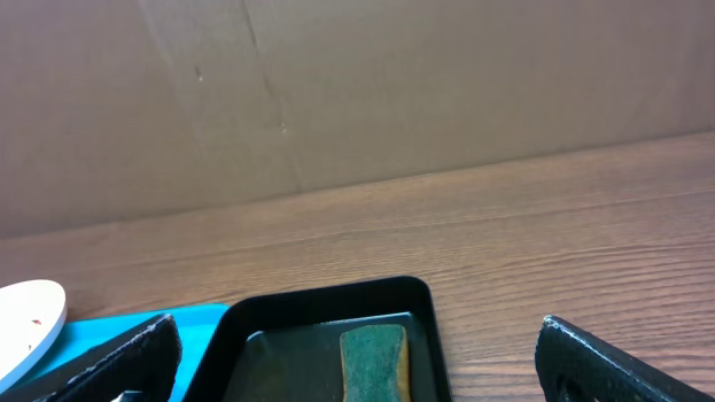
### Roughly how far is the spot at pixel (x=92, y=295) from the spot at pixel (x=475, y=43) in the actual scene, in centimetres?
The distance is about 62.9 cm.

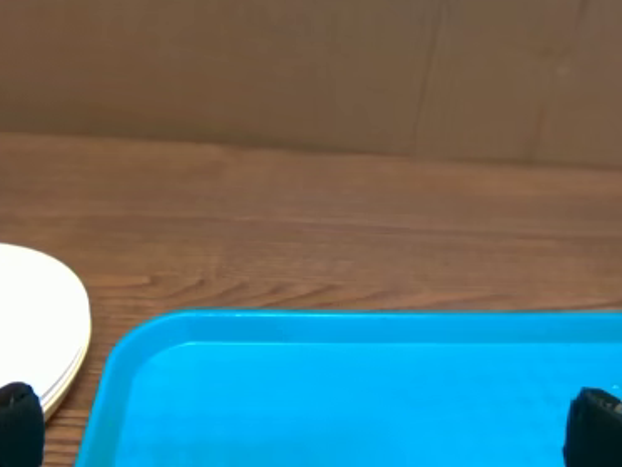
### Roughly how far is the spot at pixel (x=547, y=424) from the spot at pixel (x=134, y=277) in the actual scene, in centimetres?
The distance is about 28.5 cm.

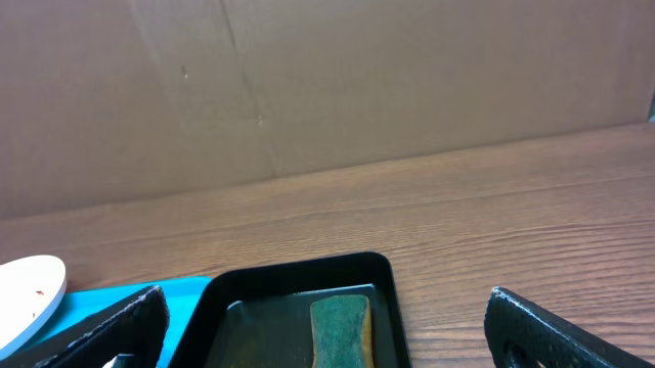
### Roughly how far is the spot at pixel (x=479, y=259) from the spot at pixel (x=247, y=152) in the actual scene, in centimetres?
The distance is about 44.8 cm.

